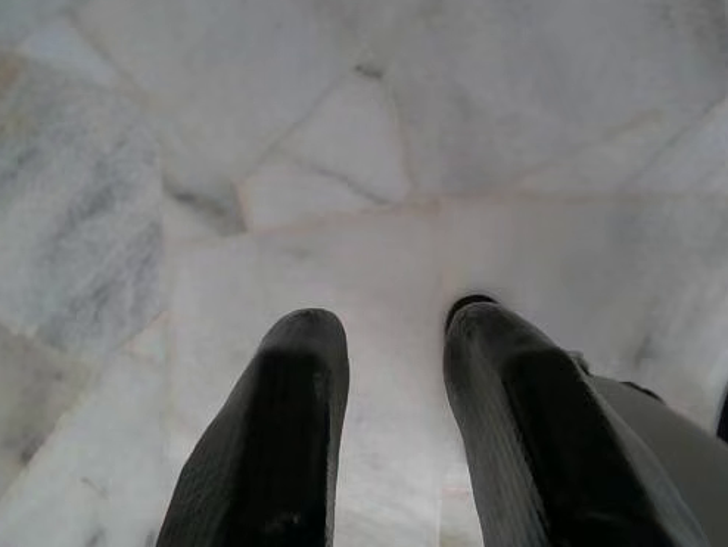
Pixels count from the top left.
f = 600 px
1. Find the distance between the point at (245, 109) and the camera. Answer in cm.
69.6 cm
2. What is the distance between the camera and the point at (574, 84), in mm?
648 mm
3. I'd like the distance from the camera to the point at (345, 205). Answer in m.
0.674 m
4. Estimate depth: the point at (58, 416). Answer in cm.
71.9 cm
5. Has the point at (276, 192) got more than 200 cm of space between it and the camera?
nope
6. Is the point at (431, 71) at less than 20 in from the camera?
nope
